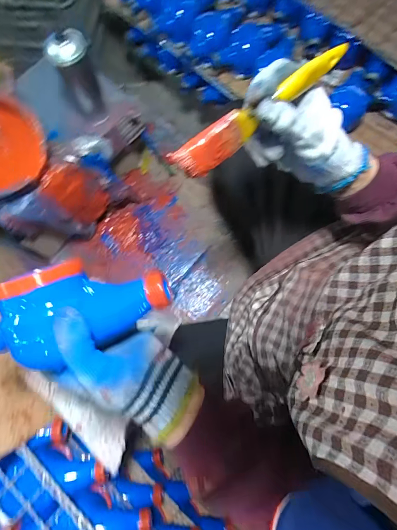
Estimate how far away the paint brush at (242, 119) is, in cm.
27.2
